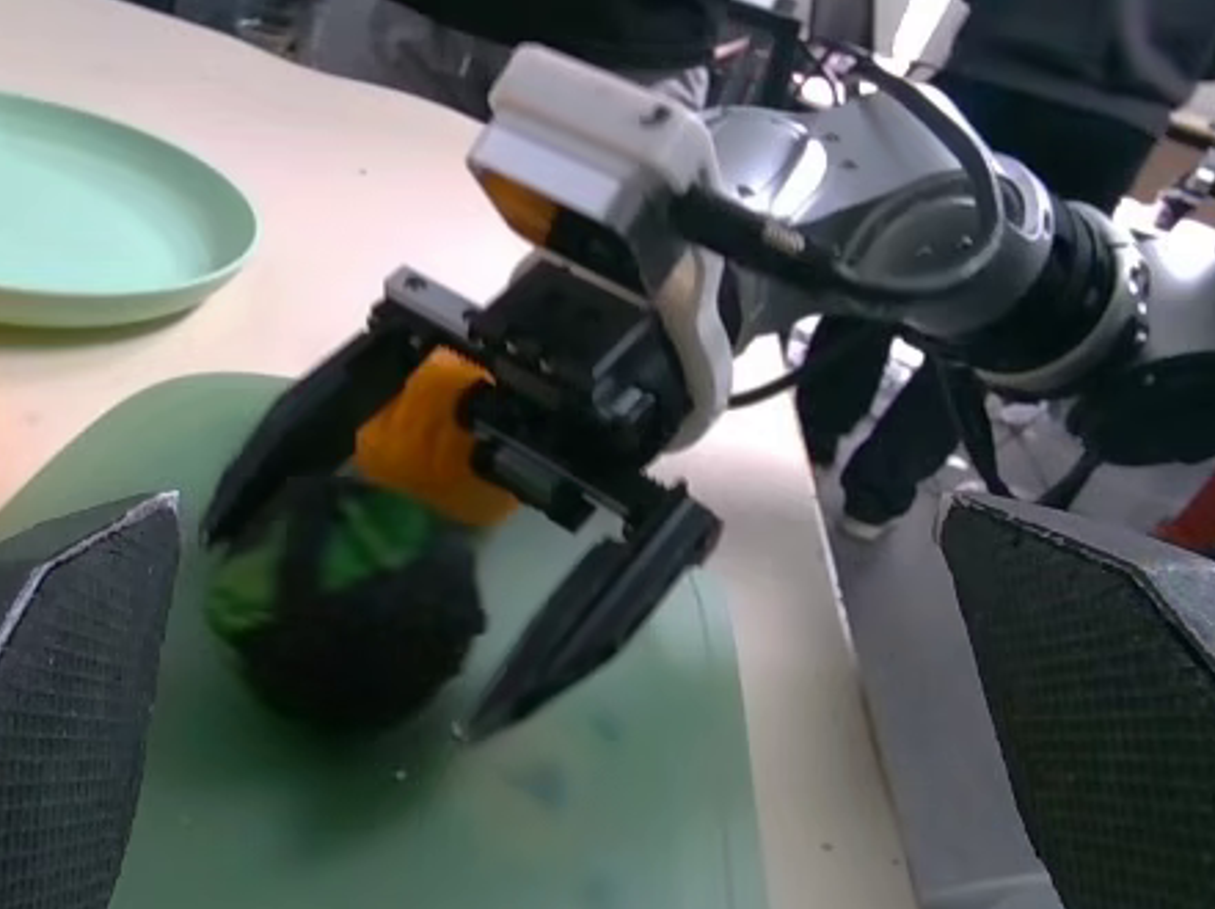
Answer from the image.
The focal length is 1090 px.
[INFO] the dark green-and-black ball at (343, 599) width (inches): 2.3
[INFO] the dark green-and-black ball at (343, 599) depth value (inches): 9.2
